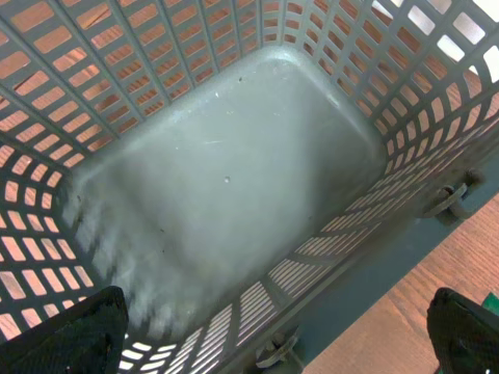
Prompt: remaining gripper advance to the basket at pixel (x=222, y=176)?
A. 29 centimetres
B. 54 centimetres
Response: A

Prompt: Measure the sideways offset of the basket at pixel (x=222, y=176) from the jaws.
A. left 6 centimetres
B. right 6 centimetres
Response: A

